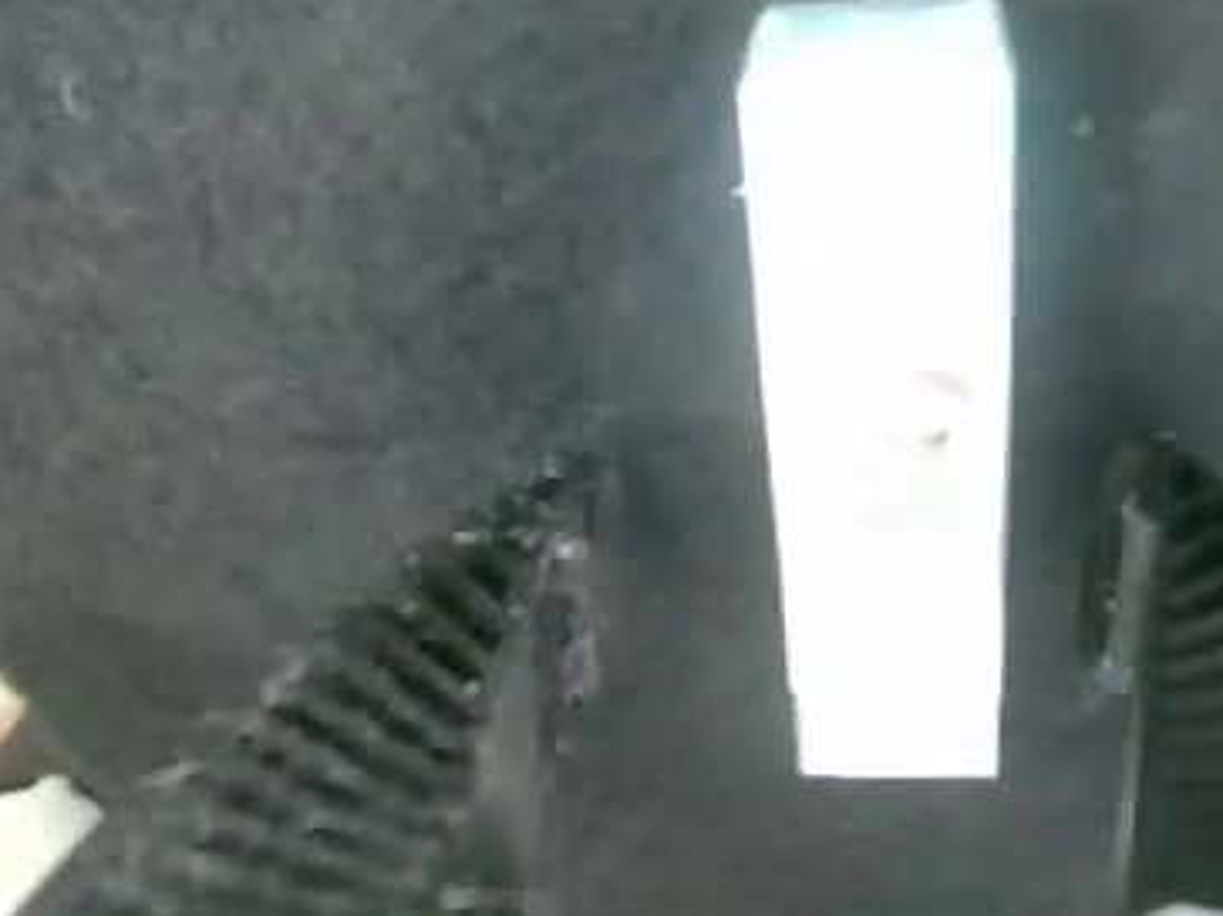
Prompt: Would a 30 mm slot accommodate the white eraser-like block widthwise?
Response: yes

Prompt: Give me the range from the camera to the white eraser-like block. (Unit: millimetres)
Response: approximately 99 mm

